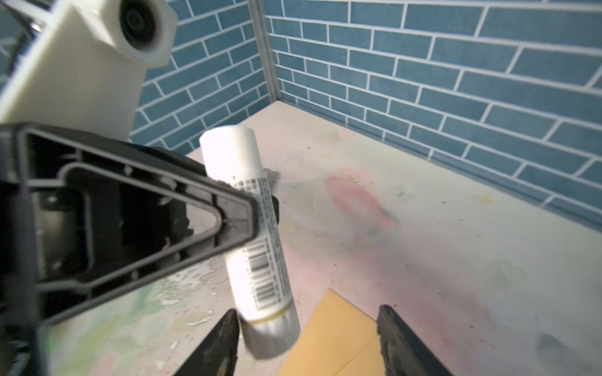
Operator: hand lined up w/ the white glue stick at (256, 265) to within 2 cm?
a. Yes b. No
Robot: b.
